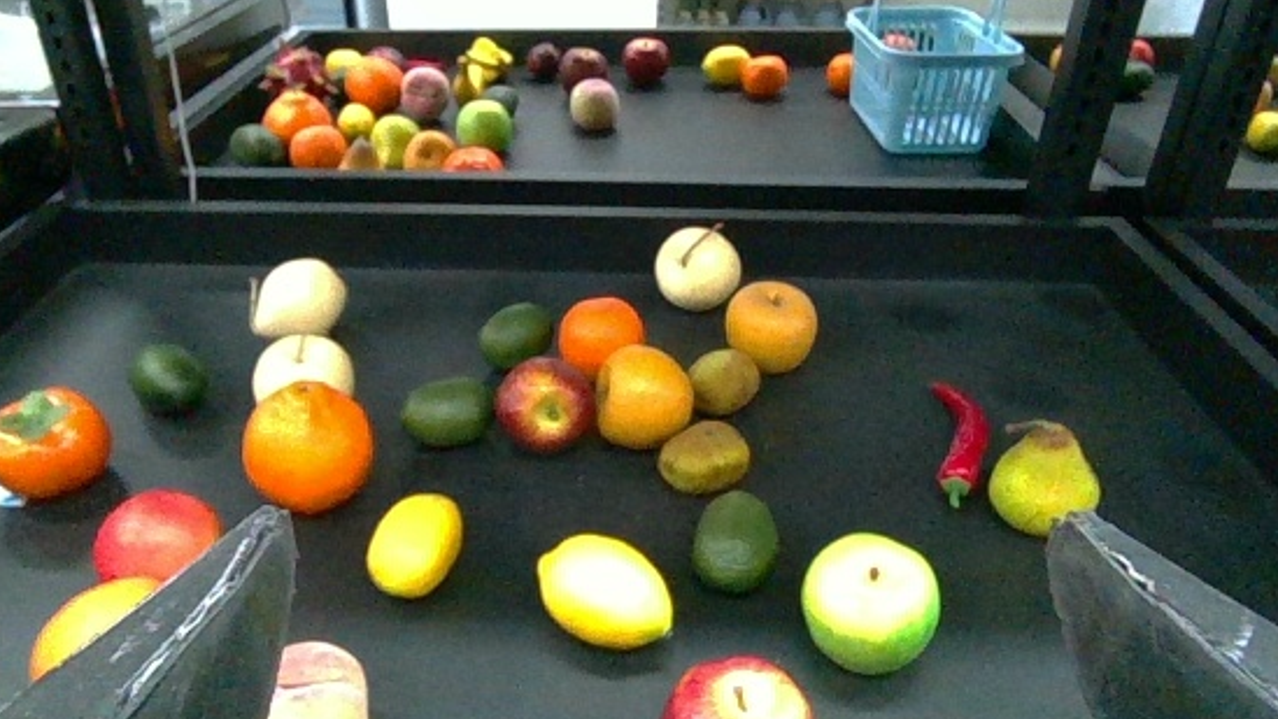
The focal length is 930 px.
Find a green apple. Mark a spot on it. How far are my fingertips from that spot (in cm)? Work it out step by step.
Where the fingertips would meet: at (662, 545), depth ≈ 10.0 cm
Green apple: at (871, 594), depth ≈ 57.4 cm
Ahead = object depth − fingertip depth = 57.4 − 10.0 = 47.4 cm
Right of the fingertips ≈ 16.7 cm
Down from the fingertips ≈ 13.7 cm
Distance = √(ahead² + right² + down²) = √(47.4² + 16.7² + 13.7²) = 52.1 cm
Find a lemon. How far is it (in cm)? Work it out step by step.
Position in the image: (606, 599)
Edge pixels: (541, 591), (666, 591)
Span in the image = 666 − 541 = 125 px
Actual span ≈ 8.3 cm
Distance from the camera = focal length × actual span ÷ span in the image = 930 × 8.3 ÷ 125 = 61.8 cm
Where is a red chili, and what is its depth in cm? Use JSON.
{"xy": [957, 475], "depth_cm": 72.3}
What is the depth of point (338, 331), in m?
0.97
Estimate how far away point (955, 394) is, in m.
0.82
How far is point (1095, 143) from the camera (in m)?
1.04
